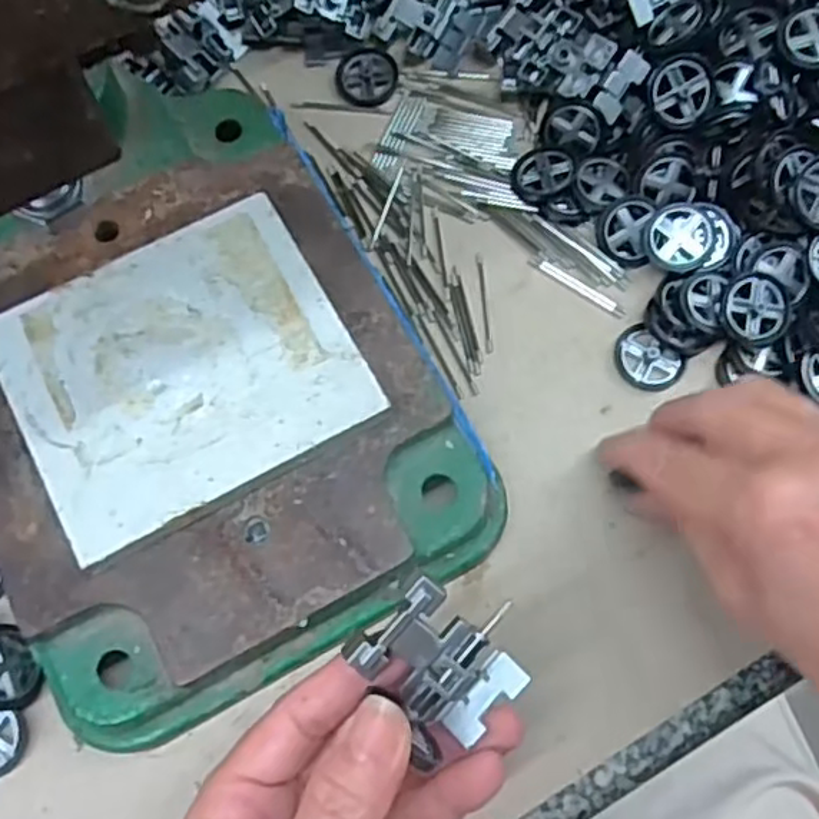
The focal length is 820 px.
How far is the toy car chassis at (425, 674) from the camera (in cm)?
23.1
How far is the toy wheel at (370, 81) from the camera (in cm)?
36.9
